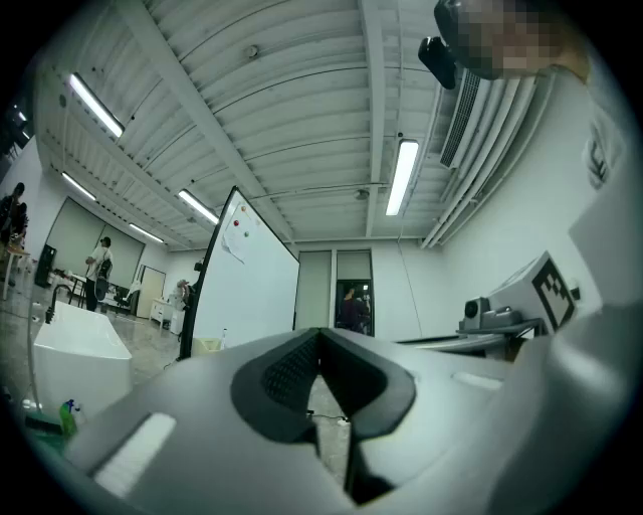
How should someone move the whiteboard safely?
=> Slowly, holding it steady by its frame
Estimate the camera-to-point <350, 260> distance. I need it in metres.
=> 2.69
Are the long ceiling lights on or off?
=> On
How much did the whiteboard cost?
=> I can't tell the whiteboard's price from the photo.
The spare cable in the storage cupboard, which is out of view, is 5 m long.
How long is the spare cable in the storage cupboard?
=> The spare cable is 5 m long.
